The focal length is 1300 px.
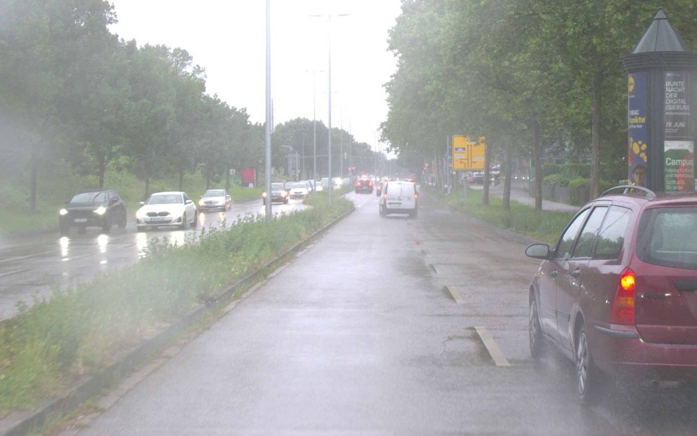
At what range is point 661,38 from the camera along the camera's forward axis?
28949mm

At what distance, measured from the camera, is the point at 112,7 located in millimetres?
62469

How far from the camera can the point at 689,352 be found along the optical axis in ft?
25.2

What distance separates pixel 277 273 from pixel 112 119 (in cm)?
4227

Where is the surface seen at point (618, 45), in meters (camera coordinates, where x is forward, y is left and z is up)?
(34.12, -7.07, 4.47)

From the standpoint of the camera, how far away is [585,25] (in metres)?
34.4

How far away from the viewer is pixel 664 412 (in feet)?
24.6

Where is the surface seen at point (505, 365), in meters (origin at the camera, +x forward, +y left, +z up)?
(11.04, -1.33, -1.24)

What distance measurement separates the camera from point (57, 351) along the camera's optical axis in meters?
8.67

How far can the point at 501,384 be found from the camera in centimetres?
1022

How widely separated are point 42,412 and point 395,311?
8.29 m

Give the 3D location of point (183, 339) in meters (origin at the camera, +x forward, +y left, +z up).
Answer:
(12.25, 1.54, -1.14)

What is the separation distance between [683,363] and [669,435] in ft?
1.52

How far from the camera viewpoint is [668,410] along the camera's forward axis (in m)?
7.67

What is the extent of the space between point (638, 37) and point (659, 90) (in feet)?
18.1

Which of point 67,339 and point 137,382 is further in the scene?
point 137,382

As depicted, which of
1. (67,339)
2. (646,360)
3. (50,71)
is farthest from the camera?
(50,71)

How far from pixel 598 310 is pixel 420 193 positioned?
55.6m

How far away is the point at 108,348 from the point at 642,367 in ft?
13.6

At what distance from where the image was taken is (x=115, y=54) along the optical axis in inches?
2574

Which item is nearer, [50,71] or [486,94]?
[50,71]

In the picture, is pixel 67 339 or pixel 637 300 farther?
pixel 67 339

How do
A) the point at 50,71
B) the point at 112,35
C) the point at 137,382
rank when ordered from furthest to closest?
1. the point at 112,35
2. the point at 50,71
3. the point at 137,382
